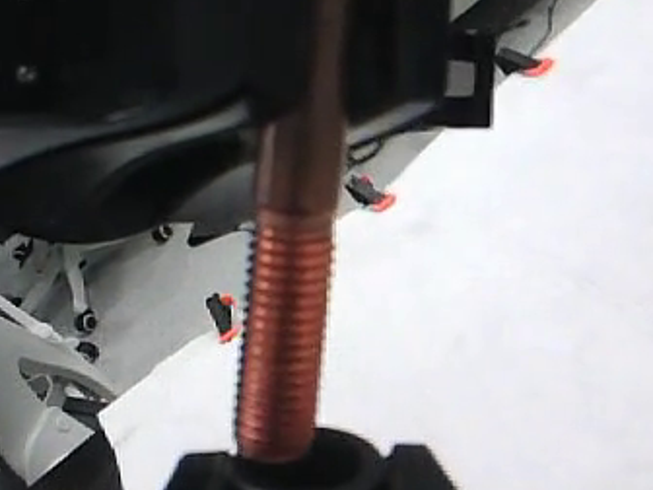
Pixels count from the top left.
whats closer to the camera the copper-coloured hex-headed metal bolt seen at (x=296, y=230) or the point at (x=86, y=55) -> copper-coloured hex-headed metal bolt seen at (x=296, y=230)
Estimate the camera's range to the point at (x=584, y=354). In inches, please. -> 19.7
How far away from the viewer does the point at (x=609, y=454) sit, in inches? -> 17.5
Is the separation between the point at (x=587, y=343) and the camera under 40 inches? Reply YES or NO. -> YES
